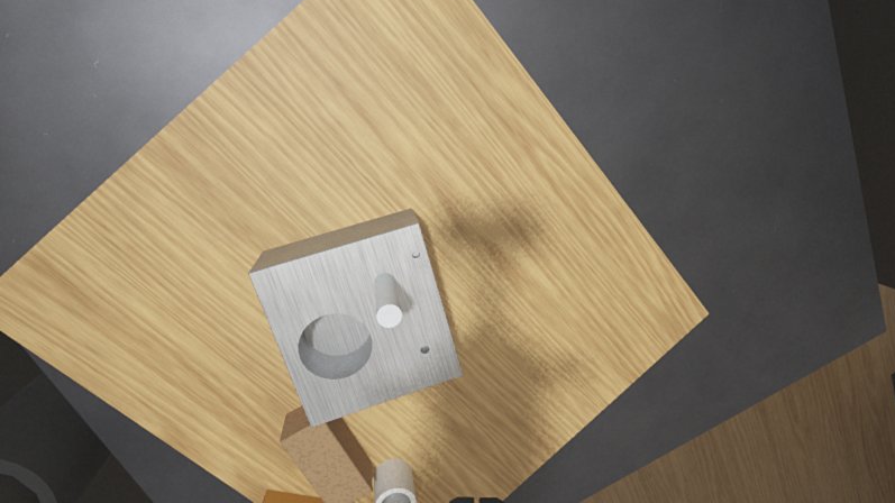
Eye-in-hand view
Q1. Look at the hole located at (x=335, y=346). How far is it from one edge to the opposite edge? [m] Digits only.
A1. 0.048

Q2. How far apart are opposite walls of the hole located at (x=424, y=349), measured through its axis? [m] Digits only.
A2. 0.006

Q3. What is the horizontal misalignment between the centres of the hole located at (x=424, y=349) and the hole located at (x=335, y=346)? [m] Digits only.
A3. 0.060

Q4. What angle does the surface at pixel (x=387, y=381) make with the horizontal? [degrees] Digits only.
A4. 0

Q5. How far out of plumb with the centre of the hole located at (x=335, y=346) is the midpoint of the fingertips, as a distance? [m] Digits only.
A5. 0.083

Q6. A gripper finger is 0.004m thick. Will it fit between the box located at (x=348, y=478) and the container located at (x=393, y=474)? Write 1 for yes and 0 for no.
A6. 1

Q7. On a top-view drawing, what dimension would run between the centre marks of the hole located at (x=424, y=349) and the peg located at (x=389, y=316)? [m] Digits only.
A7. 0.057

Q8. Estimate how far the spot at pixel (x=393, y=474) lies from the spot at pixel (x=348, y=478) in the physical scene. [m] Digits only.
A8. 0.041

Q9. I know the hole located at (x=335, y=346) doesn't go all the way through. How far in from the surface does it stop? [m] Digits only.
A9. 0.034

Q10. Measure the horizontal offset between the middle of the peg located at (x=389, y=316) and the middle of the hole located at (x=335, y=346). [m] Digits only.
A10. 0.054

